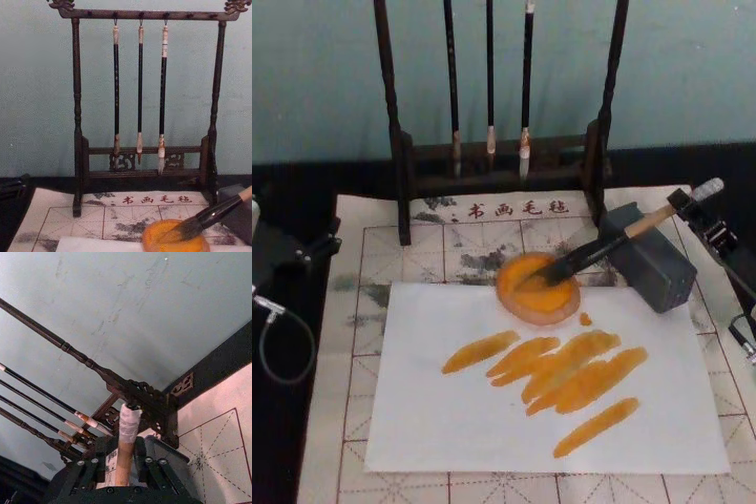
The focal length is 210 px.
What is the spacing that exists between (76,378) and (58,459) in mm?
478

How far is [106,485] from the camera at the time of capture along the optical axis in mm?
409

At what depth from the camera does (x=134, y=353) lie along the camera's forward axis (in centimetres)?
40.3

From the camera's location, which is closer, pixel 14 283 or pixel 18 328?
pixel 14 283

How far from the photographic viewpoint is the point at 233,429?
0.227 meters

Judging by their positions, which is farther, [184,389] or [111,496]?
[184,389]

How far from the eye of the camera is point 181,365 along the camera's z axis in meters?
0.397

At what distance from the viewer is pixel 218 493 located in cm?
19.8

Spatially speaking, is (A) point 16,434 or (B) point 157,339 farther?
(A) point 16,434

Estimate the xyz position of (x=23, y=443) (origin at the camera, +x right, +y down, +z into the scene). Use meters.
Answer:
(-0.400, 0.257, 0.778)

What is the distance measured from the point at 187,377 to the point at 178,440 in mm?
123

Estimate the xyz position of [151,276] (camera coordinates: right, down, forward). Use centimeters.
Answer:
(3.8, -15.0, 31.0)

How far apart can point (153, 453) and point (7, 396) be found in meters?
0.540

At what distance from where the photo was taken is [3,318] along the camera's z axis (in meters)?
0.411

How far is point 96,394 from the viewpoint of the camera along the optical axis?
50.3 cm

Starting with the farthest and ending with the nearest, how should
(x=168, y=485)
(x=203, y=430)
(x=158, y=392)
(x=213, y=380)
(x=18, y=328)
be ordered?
(x=18, y=328) → (x=158, y=392) → (x=213, y=380) → (x=203, y=430) → (x=168, y=485)

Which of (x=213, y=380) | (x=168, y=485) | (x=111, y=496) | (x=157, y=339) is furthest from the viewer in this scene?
(x=157, y=339)

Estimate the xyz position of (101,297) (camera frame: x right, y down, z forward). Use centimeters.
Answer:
(-4.2, -13.5, 34.5)

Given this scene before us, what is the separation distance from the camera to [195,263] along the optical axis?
28.8cm

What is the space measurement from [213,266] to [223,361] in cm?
13.2

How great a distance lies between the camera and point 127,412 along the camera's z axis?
0.431 ft

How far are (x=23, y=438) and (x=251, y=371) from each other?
76.9 centimetres

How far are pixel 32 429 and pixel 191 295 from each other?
0.399 m
